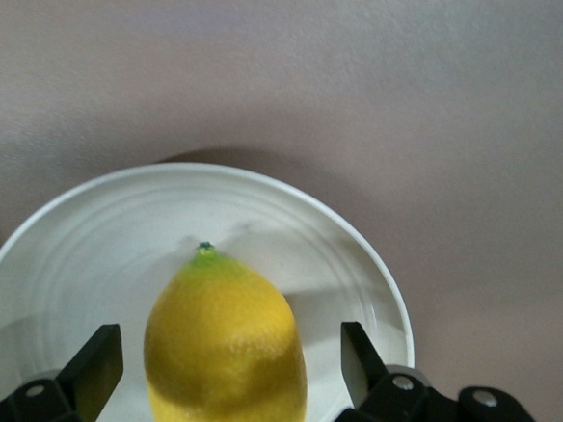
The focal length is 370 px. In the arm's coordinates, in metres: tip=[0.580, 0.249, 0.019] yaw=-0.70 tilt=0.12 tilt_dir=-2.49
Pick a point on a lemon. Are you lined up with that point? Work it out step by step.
Lemon: pixel (223, 356)
Spot straight below the gripper: (232, 328)
Offset right in the picture ≈ 0.000 m
Offset up in the picture ≈ 0.013 m (as if seen from straight overhead; perspective puts the point's pixel below the landing spot)
Picture right, in the arm's axes = (cos(yaw), sin(yaw)) = (cos(-0.70), sin(-0.70)) = (0.765, -0.644)
Picture up, in the arm's axes = (-sin(yaw), cos(yaw)) = (0.644, 0.765)
Move = offset right · picture right + offset up · picture up = 0.000 · (0.765, -0.644) + 0.013 · (0.644, 0.765) = (0.008, 0.010) m
New position = tip + move = (0.580, 0.249) + (0.008, 0.010) = (0.588, 0.259) m
Length of the move = √(0.008² + 0.010²) = 0.013 m
Lined up (within 0.02 m)? 0.013 < 0.02, so yes
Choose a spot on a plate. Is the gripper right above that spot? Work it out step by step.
Plate: pixel (91, 262)
Spot straight below the gripper: (232, 328)
Offset right in the picture ≈ -0.068 m
Offset up in the picture ≈ 0.023 m
Picture right, in the arm's axes = (cos(yaw), sin(yaw)) = (cos(-0.70), sin(-0.70)) = (0.765, -0.644)
Picture up, in the arm's axes = (-sin(yaw), cos(yaw)) = (0.644, 0.765)
Move = offset right · picture right + offset up · picture up = -0.068 · (0.765, -0.644) + 0.023 · (0.644, 0.765) = (-0.037, 0.061) m
New position = tip + move = (0.580, 0.249) + (-0.037, 0.061) = (0.543, 0.310) m
Length of the move = √((-0.037)² + 0.061²) = 0.071 m
Lined up (within 0.02 m)? 0.071 ≥ 0.02, so no
